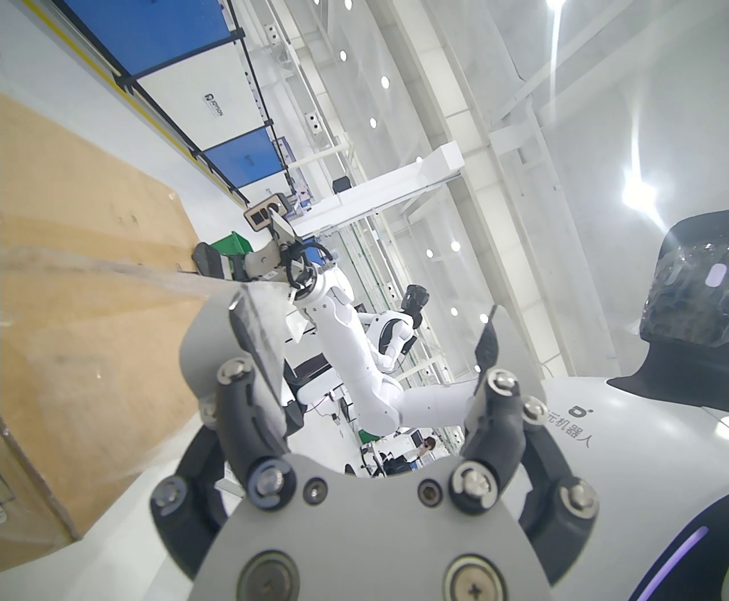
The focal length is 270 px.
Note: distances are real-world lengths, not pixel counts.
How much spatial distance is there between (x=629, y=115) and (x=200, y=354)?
18.151 ft

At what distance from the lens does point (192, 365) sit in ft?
0.277

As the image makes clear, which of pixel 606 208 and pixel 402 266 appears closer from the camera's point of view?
pixel 606 208

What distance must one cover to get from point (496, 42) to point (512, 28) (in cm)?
34.6

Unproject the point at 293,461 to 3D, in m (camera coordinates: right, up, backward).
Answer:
(-0.019, -0.038, -0.064)

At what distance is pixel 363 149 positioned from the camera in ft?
22.520

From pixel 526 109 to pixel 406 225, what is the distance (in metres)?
3.800

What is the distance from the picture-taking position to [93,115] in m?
1.588

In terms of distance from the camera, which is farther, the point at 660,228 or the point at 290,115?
the point at 290,115

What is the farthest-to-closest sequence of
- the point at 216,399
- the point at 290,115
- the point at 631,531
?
the point at 290,115 > the point at 631,531 > the point at 216,399

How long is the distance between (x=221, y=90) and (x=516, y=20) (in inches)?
179.98

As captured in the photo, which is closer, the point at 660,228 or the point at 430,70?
the point at 660,228

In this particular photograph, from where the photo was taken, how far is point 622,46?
9.989 feet

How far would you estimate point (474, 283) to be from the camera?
653.5 centimetres

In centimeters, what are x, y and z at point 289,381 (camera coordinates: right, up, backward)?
(-60.0, -59.3, -197.8)

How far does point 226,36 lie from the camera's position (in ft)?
7.036

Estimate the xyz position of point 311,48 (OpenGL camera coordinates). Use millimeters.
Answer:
(-1482, 6105, -6261)

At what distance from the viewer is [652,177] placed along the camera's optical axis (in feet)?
11.419

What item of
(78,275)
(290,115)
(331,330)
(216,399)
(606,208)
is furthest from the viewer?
(290,115)

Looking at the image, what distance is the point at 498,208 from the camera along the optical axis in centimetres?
537.6

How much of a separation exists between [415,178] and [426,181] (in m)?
0.252

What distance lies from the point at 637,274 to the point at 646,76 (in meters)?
2.830

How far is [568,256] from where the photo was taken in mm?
4960
